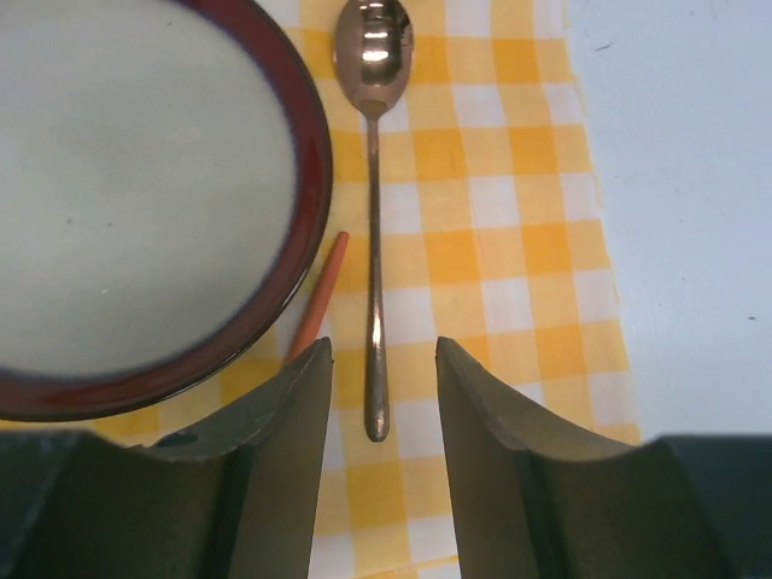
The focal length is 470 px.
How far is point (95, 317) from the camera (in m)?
0.187
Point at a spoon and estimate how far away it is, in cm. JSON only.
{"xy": [374, 33], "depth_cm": 21.1}
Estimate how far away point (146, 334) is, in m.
0.190
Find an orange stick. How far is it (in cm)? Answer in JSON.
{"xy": [309, 326], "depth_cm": 20.7}
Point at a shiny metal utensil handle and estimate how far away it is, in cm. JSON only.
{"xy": [376, 380], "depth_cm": 21.1}
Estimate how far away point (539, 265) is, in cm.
23.6
